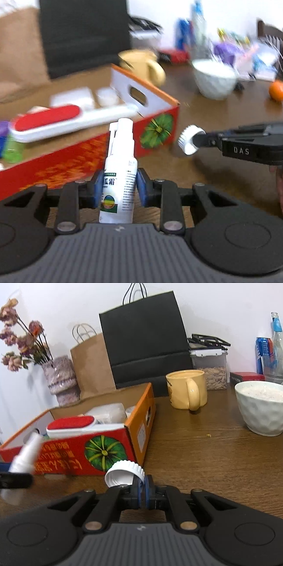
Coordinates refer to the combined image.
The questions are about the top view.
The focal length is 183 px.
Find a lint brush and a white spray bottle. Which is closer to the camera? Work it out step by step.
Lint brush: at (63, 121), depth ≈ 28.5 cm
White spray bottle: at (119, 173), depth ≈ 13.2 cm
Compare the depths: 13.2 < 28.5
Closer: white spray bottle
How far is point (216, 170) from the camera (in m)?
0.231
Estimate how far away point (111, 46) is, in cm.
49.3
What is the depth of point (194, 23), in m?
0.603
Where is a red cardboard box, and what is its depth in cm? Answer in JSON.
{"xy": [63, 170], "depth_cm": 20.6}
